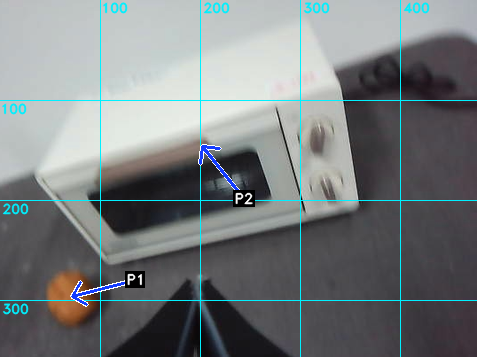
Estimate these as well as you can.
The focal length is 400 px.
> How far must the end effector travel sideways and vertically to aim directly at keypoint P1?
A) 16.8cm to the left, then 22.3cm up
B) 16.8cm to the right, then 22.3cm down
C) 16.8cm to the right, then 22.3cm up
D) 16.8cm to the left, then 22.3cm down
D
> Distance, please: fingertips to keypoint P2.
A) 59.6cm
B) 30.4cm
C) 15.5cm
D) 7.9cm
B
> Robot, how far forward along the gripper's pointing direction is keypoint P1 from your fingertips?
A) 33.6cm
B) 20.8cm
A
